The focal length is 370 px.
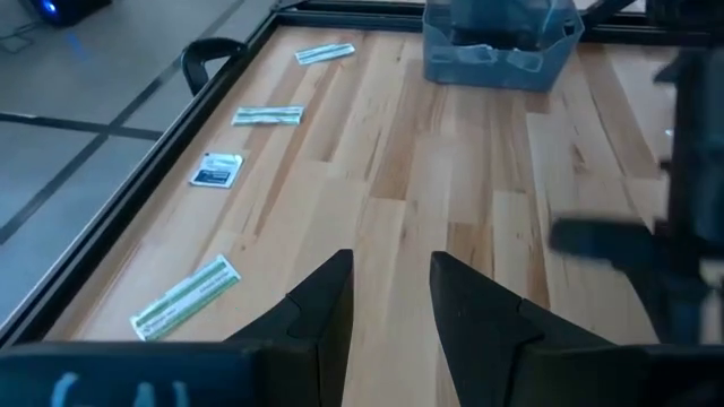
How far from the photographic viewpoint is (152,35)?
108.36 inches

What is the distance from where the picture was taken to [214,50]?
0.55 m

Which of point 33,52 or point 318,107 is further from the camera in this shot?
point 33,52

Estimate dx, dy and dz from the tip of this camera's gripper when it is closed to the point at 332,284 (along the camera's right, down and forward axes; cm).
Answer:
(-1.7, -0.2, -2.9)

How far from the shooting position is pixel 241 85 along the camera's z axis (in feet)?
1.79

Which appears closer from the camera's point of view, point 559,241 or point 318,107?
point 559,241

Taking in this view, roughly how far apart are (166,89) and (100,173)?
734mm

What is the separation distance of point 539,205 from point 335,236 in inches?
8.29

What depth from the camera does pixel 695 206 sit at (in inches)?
8.32

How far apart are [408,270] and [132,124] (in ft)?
7.28

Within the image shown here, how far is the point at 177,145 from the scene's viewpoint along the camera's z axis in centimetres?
44.5

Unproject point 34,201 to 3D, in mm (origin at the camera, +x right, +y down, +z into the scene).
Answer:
(-1533, -27, 1682)

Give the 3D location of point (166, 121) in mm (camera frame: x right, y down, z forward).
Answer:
(-1107, -482, 2037)

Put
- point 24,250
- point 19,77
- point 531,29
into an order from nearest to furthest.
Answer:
point 531,29 → point 24,250 → point 19,77

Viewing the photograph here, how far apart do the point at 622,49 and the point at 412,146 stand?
41.4 cm

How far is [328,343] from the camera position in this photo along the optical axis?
0.06 meters

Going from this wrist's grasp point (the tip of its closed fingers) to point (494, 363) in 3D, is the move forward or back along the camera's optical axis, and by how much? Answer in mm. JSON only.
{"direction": "back", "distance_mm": 42}

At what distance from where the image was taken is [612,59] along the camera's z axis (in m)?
0.55

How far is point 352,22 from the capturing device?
0.65 meters

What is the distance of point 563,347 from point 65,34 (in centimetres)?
389.5

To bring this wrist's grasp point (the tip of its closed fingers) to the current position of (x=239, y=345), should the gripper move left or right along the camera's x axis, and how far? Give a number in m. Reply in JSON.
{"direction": "left", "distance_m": 0.022}

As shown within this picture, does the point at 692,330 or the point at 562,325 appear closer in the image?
the point at 562,325

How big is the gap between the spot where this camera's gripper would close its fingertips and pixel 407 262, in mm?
232

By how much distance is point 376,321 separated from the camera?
302 mm

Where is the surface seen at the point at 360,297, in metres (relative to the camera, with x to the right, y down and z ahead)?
(-0.004, 0.078, 0.317)

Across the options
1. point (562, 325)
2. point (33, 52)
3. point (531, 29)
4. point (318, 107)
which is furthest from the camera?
point (33, 52)
